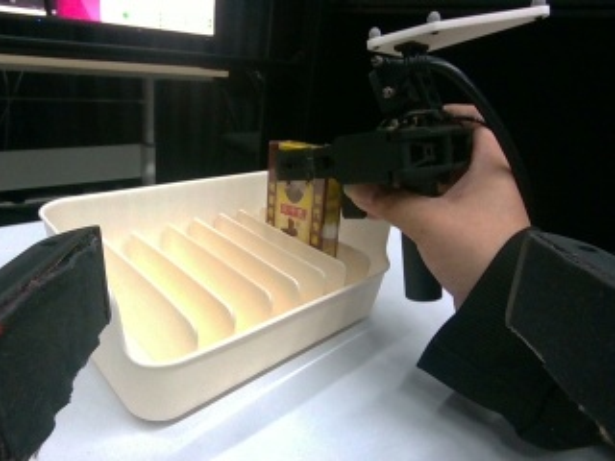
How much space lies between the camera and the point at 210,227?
32.5 centimetres

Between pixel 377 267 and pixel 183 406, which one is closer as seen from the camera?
pixel 183 406

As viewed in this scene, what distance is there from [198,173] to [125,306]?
238.0 centimetres

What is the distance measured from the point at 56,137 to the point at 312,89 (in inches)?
47.26

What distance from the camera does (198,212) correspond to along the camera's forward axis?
0.346 m

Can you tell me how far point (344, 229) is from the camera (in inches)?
14.58

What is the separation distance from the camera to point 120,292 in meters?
0.273

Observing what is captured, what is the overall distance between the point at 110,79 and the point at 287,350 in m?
1.957

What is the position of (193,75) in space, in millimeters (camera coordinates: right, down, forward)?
(-379, -512, 1349)

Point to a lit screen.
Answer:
[141, 14]

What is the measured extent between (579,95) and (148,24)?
1.461m

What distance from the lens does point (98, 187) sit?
2.082 m

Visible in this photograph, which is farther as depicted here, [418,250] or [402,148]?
[418,250]

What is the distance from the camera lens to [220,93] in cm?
241.3

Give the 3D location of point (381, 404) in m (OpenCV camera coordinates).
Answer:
(0.046, 0.110, 0.269)

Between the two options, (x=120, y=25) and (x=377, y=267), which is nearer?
(x=377, y=267)

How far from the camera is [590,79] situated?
69.0 centimetres

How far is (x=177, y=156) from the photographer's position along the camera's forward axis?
241.6cm
